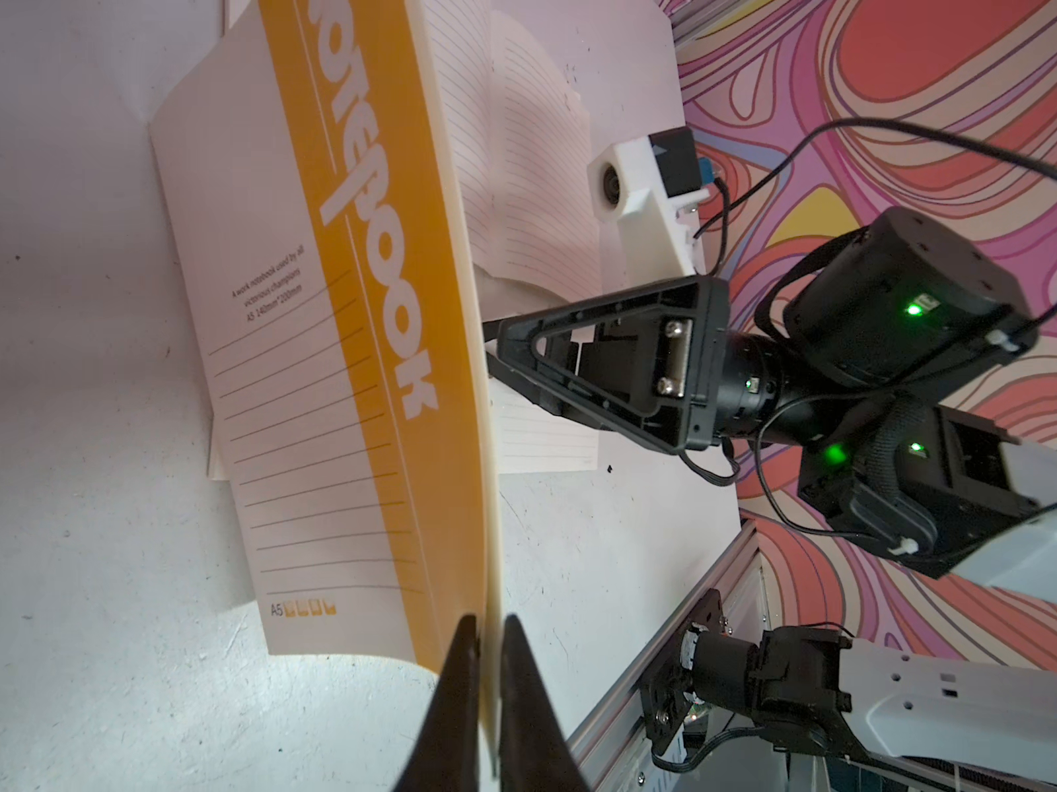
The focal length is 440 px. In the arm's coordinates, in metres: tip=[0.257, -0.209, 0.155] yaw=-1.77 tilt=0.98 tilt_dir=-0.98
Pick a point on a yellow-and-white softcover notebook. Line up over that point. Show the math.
Yellow-and-white softcover notebook: at (372, 383)
Spot straight below the gripper: (355, 592)
Error right in the picture ≈ -0.013 m, after correcting for the viewing angle (in raw pixels, the point is right of the landing spot)
Error up in the picture ≈ 0.054 m
Picture right, in the arm's axes = (cos(yaw), sin(yaw)) = (cos(-1.77), sin(-1.77)) = (-0.198, -0.980)
Picture up, in the arm's axes = (-sin(yaw), cos(yaw)) = (0.980, -0.198)
Move = error right × picture right + error up × picture up = -0.013 × (-0.198, -0.980) + 0.054 × (0.980, -0.198) = (0.055, 0.002) m
Target = tip + move = (0.257, -0.209) + (0.055, 0.002) = (0.312, -0.207) m
Distance to move = √(0.055² + 0.002²) = 0.055 m
Lined up before the move (within 0.02 m)? 0.055 ≥ 0.02, so no
